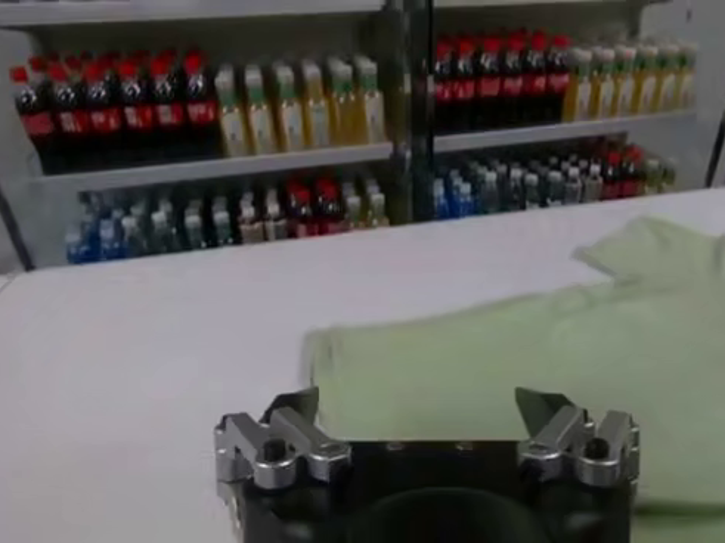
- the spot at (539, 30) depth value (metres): 1.51
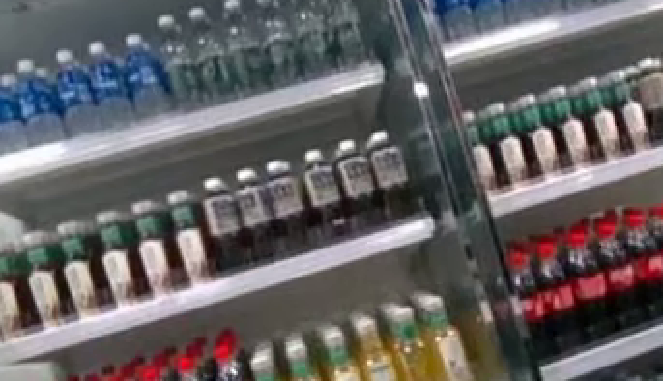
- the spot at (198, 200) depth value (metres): 1.28
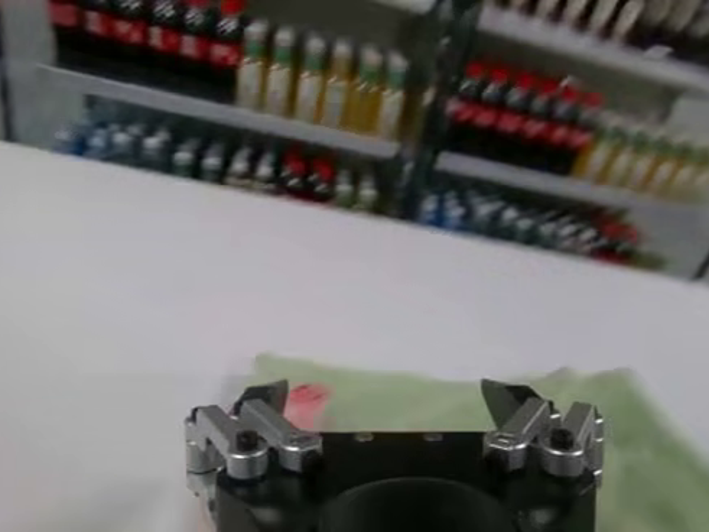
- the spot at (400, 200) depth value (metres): 1.26
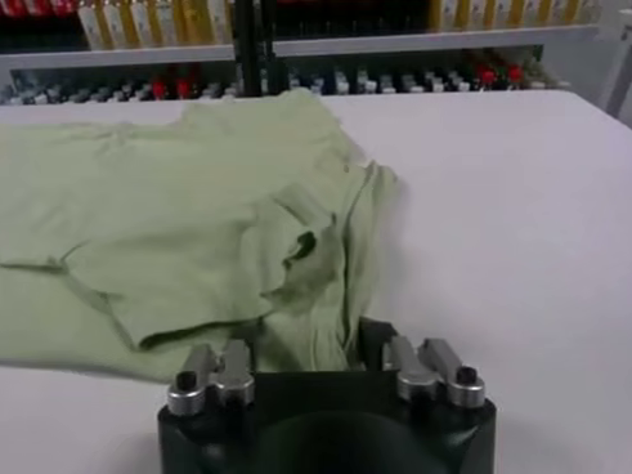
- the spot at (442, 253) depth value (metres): 0.29
